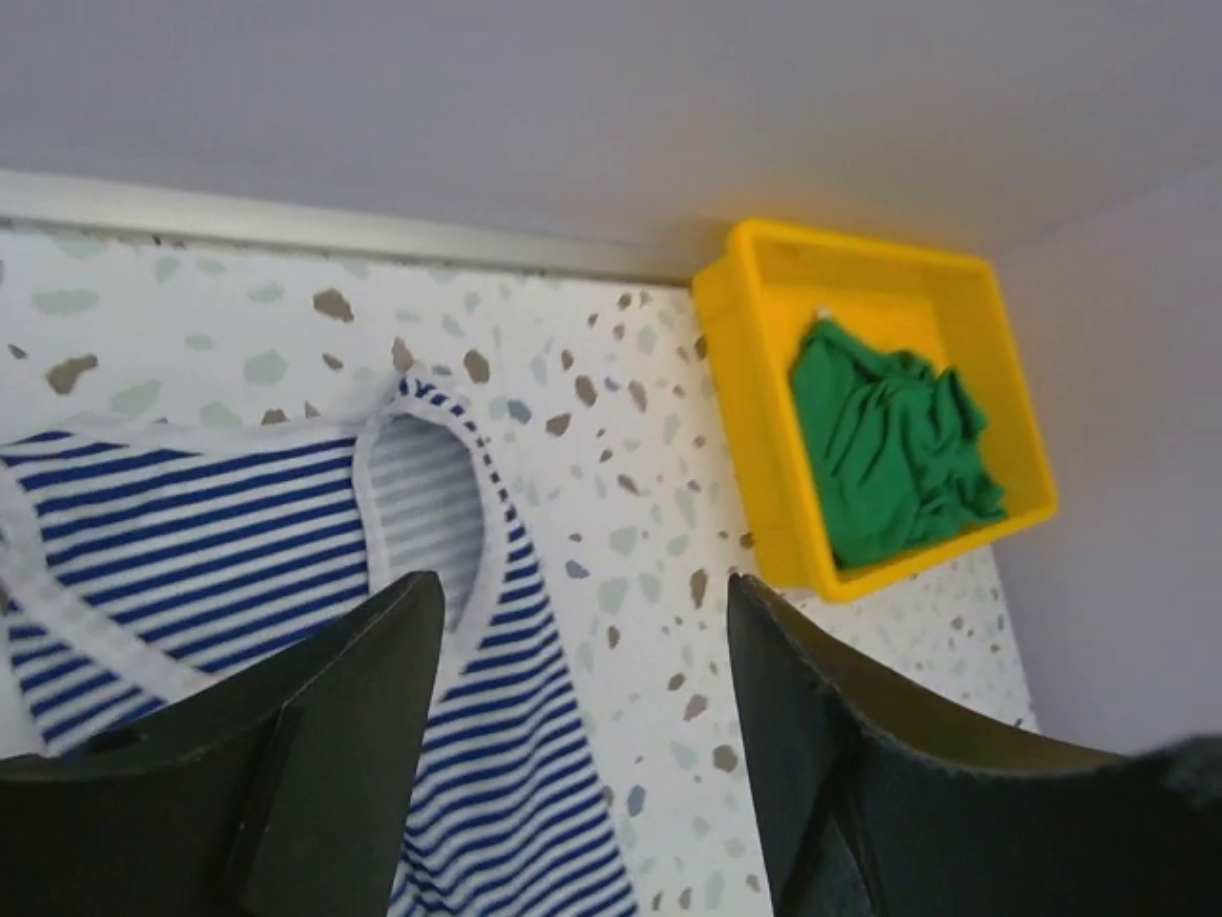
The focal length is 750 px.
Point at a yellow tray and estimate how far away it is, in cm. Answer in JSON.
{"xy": [923, 300], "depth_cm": 72.2}
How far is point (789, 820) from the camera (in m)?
0.097
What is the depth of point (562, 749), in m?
0.373
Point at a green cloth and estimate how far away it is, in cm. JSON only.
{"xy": [892, 428], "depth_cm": 56.2}
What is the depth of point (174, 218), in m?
0.319
